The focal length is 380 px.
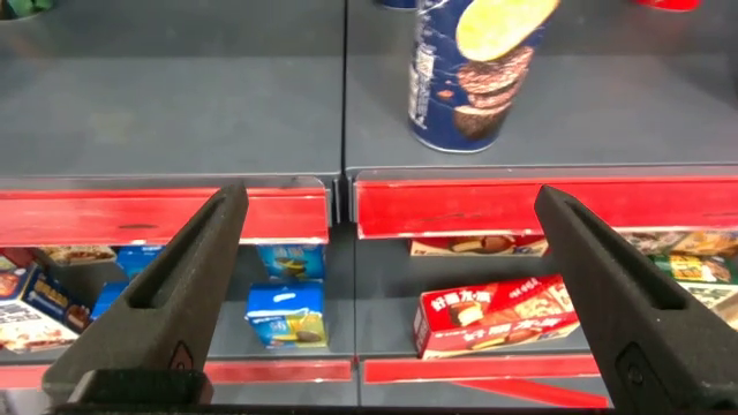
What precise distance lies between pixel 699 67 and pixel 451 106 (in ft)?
0.78

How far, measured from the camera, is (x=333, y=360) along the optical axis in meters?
0.55

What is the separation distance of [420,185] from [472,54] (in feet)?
0.26

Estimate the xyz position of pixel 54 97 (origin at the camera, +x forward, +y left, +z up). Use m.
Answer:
(0.286, 0.237, 0.082)

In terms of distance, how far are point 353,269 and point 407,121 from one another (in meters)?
0.40

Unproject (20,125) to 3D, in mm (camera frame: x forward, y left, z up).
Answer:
(267, 245, 57)

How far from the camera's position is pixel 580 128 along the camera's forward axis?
26.0 cm

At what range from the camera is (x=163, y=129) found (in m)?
0.26

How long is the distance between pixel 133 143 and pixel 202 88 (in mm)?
68

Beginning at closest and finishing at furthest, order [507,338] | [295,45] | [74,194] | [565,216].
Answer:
[565,216]
[74,194]
[295,45]
[507,338]

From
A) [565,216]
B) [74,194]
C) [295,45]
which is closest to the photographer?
[565,216]

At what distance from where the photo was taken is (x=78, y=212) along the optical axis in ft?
0.78

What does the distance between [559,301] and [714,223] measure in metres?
0.26

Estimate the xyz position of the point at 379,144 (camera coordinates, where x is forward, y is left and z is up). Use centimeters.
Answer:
(25.1, -0.9, 4.1)

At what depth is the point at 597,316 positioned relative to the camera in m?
0.09

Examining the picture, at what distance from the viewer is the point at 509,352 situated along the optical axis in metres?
0.55

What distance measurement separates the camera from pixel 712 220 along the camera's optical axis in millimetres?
247

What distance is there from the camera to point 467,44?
0.19 metres

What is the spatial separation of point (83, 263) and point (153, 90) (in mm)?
478

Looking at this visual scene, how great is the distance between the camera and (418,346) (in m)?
0.54

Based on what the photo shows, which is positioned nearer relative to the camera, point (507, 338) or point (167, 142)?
point (167, 142)

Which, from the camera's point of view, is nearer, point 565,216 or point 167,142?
point 565,216
